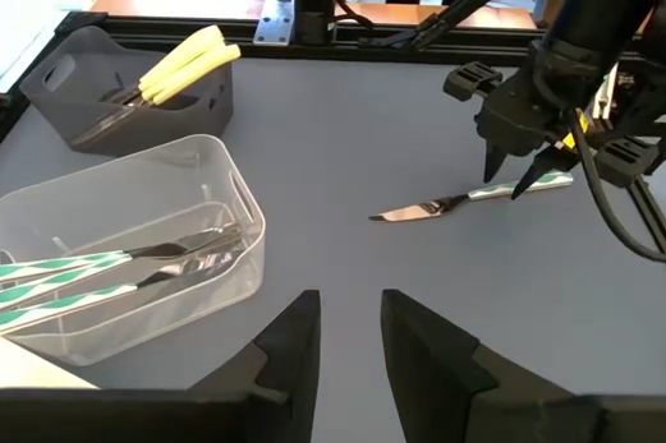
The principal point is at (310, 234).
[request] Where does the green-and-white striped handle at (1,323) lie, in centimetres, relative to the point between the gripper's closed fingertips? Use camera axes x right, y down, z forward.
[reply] -20.1, 3.6, 14.4
